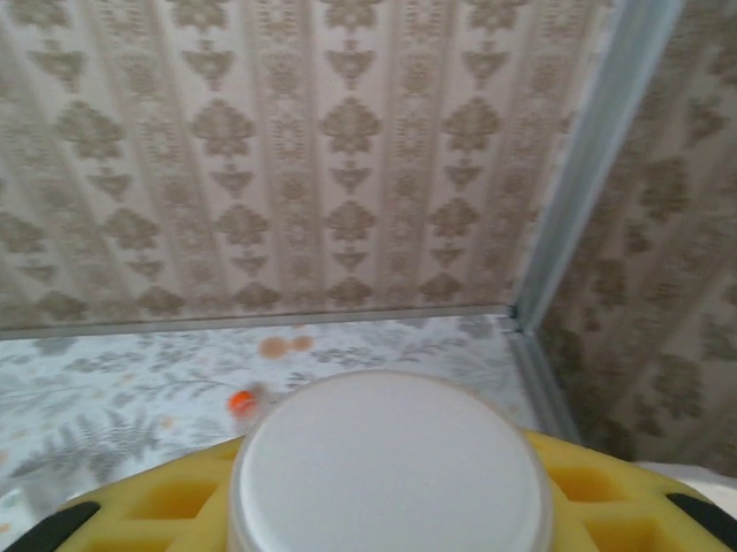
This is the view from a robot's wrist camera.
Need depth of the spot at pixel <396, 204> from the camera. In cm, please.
Looks like 58.9 cm.
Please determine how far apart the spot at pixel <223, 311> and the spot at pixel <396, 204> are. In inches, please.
Best guess: 12.6 in.
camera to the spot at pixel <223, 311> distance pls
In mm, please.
Looks like 695 mm.
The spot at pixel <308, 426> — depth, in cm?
The depth is 6.7 cm.
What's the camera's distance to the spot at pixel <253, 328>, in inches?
Close to 26.3 in.
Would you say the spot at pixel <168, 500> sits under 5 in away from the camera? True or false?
True.
